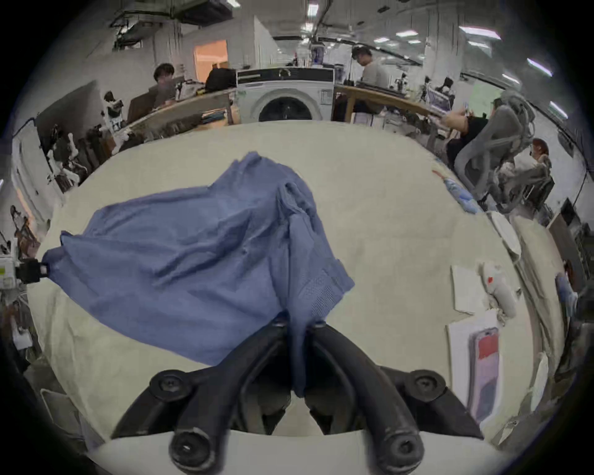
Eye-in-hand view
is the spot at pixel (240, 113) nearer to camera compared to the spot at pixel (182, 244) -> nope
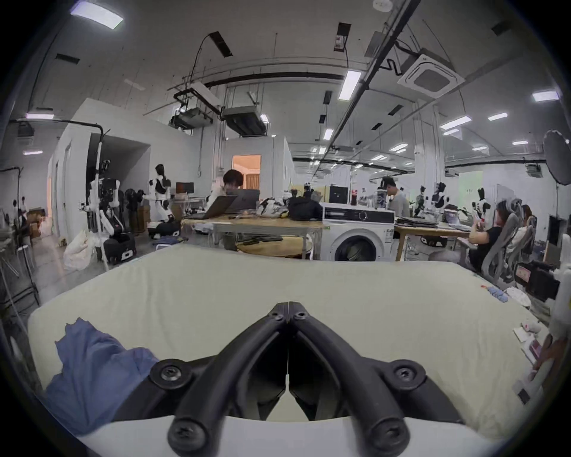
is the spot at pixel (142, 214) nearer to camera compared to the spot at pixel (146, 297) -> nope
